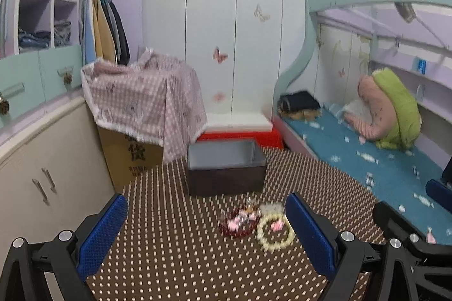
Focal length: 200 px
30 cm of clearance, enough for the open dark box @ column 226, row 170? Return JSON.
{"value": true}

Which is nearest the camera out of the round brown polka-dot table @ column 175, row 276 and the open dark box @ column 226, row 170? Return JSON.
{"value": "round brown polka-dot table"}

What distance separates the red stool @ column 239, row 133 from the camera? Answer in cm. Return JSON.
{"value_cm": 145.0}

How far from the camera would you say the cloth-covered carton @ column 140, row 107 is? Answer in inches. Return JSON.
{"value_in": 34.8}

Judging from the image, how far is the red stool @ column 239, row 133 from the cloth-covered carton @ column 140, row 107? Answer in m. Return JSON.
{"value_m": 0.796}

